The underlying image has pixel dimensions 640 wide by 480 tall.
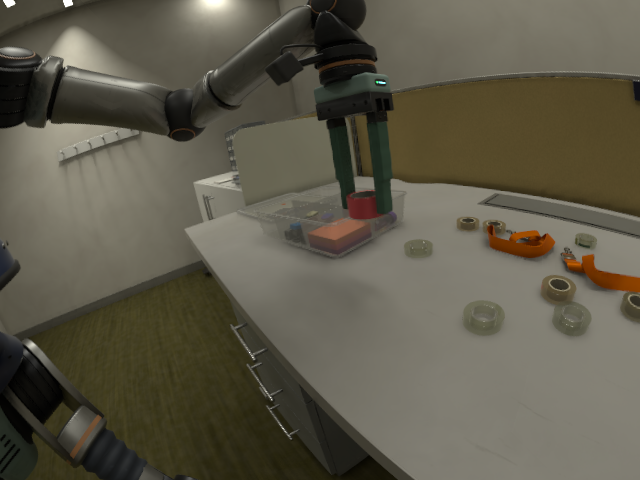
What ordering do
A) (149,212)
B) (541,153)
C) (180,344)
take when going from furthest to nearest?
(149,212) → (180,344) → (541,153)

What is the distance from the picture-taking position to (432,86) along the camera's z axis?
28.60 inches

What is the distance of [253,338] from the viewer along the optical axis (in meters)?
0.70

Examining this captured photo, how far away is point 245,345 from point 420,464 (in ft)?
1.78

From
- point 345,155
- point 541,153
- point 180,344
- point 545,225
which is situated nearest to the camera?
point 345,155

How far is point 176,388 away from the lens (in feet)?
3.62

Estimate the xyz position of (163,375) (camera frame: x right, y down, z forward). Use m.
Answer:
(-0.804, 0.696, 1.187)

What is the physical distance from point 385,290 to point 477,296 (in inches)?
4.34

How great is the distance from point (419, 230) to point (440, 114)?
1.590 ft

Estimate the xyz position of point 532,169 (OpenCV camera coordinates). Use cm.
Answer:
(54.9, -18.2, 57.3)

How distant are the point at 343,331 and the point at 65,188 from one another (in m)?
2.52

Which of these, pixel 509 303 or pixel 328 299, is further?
pixel 328 299

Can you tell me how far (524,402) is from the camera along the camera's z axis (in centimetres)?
14.6

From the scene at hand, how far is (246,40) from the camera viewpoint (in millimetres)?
2163

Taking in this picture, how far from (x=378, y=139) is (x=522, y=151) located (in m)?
0.58

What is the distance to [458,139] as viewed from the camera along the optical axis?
2.403ft

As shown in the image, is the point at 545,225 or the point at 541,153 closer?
the point at 545,225

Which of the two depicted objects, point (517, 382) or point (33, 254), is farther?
point (33, 254)

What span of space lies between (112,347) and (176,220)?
47.42 inches

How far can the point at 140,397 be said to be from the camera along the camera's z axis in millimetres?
1036

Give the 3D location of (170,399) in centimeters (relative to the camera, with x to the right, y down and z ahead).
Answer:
(-68.9, 73.5, 103.6)

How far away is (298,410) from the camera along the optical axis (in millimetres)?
594

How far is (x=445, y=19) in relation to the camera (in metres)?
1.13
